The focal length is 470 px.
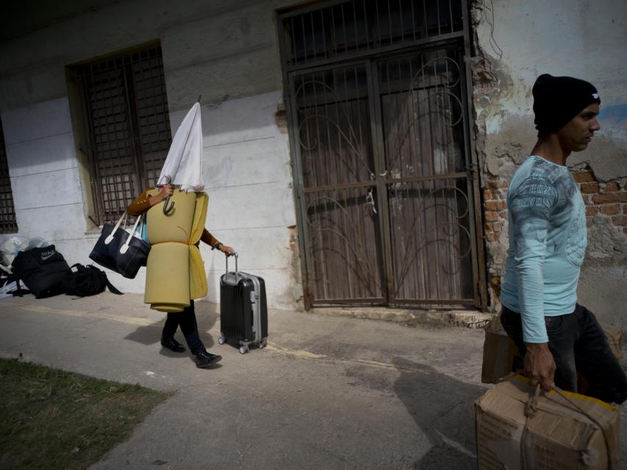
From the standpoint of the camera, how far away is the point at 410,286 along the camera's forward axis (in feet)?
15.9

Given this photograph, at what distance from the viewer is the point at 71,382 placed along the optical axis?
3581mm

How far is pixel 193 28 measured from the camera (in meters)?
5.42

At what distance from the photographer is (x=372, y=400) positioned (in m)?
3.15

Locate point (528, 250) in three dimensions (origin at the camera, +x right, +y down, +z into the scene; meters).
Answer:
(0.82, 0.06, 1.78)

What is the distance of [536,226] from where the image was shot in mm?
1767

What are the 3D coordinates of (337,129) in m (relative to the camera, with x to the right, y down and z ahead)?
(0.25, -1.11, 4.93)

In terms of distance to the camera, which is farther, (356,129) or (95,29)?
(95,29)

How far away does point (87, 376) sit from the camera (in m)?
3.75

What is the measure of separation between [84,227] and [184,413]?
4.47 m

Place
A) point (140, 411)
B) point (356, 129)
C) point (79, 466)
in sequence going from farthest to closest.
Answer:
point (356, 129), point (140, 411), point (79, 466)

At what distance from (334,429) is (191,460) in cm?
83

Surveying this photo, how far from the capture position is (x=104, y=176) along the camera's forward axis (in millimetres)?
6683

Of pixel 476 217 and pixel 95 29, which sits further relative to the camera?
pixel 95 29

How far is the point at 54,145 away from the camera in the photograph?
266 inches

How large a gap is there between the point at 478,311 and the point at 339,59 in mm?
2851

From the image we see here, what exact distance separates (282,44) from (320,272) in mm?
2481

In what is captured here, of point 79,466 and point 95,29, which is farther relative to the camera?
point 95,29

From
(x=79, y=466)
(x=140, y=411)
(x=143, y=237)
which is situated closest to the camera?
(x=79, y=466)

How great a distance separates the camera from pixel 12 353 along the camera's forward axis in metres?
4.34

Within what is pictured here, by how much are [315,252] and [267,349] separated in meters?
1.35

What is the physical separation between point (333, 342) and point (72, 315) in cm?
328

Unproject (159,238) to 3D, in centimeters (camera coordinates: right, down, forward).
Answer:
(-120, 3, 368)
